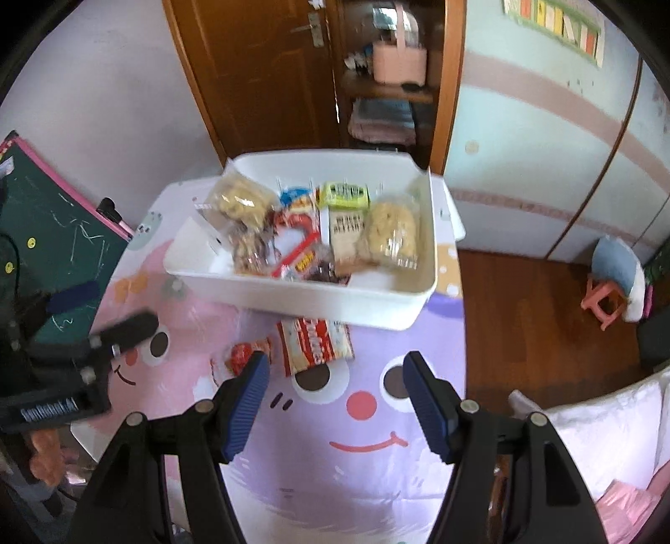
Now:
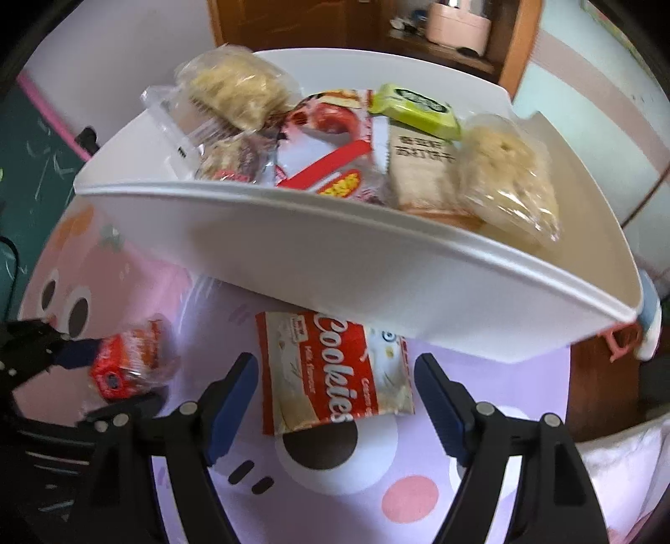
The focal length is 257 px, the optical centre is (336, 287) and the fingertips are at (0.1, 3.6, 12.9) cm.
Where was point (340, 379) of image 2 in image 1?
[316, 344]
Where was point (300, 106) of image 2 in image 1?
[280, 214]
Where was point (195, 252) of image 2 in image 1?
[245, 298]
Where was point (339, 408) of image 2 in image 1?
[317, 357]
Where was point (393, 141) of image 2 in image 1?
[332, 223]
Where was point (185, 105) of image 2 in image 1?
[215, 214]
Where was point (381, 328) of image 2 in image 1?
[332, 320]
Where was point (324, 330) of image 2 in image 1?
[308, 324]
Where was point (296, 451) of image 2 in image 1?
[301, 383]
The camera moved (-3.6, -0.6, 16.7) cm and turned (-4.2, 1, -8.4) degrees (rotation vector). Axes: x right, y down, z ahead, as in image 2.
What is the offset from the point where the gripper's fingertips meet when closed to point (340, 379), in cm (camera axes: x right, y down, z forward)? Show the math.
Same point in image 1: (316, 344)
Lens distortion: small
With the camera's turn undone = (316, 344) rotated by (4.2, -1, 8.4) degrees = (305, 321)
Disparity in y = 321 − 379 = -58 px
Pixels from centre = 321 − 287 = 34 px
Depth = (focal length × move down − pixels from centre × move ahead) ÷ disparity = (257 × (-0.6) − 34 × 16.7) ÷ (-58) = (-154.2 − 567.8) ÷ (-58) = -722 ÷ (-58) = 12.4 cm
Right of the camera ≈ 0.2 cm
Down from the camera ≈ 4.6 cm
Offset = (right, down, depth) − fingertips = (0.2, 4.6, 12.4) − (0.1, 3.6, 12.9) = (0.1, 1.0, -0.5) cm
If I closed now, would that point be between the fingertips? yes
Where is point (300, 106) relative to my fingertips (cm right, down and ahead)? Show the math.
Same point in image 1: (280, 214)
Lens distortion: too large to triangulate
Depth by eye ≈ 13.6 cm
Right of the camera ≈ -2.3 cm
Down from the camera ≈ -11.8 cm
Offset = (right, down, depth) − fingertips = (-2.3, -11.8, 13.6) − (0.1, 3.6, 12.9) = (-2.4, -15.4, 0.7) cm
If I closed now, would that point be between the fingertips? no
